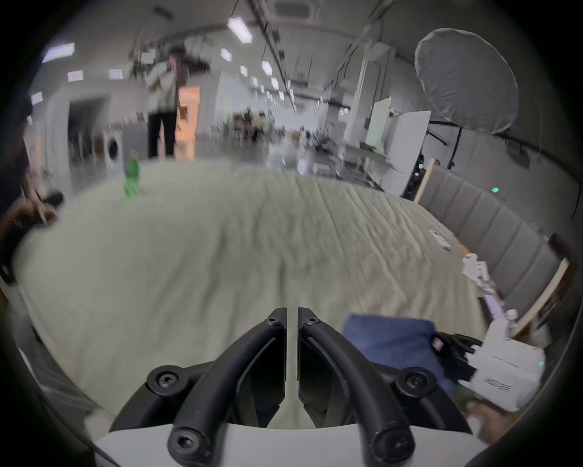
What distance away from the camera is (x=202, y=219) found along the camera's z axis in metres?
0.402

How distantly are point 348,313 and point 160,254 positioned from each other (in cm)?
36.5

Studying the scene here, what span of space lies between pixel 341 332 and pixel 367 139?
4.813 metres

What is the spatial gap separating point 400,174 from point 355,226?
9.445 ft

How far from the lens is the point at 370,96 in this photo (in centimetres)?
416.8

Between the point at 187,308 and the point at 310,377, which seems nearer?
the point at 310,377

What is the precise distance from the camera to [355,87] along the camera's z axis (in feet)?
15.770

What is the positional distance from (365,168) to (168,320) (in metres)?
5.289

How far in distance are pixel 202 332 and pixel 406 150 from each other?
3511mm

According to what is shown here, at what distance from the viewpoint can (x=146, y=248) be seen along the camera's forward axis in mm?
274

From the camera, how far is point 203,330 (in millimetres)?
189

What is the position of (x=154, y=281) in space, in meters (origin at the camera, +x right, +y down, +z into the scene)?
(-0.230, 0.079, 0.223)

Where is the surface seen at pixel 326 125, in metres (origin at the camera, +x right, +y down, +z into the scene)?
(1.434, -4.511, 6.151)

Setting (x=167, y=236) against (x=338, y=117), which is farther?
(x=338, y=117)

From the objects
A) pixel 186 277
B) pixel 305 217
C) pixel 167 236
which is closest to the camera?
pixel 186 277

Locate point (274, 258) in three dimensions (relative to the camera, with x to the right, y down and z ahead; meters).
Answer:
(-0.035, 0.048, 0.342)

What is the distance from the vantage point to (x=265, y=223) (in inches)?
17.33

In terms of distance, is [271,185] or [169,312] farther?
[271,185]

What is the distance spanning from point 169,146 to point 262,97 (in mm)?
5951

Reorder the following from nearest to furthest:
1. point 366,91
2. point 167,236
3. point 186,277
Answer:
point 186,277
point 167,236
point 366,91

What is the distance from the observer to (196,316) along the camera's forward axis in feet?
0.666

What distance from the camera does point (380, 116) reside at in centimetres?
317.6

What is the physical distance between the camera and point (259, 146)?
4.866 metres
